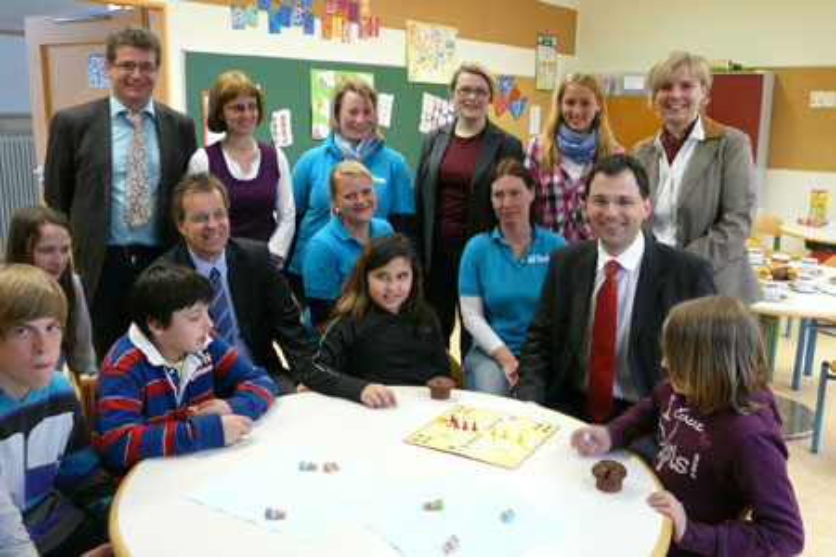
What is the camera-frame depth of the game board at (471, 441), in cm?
177.0
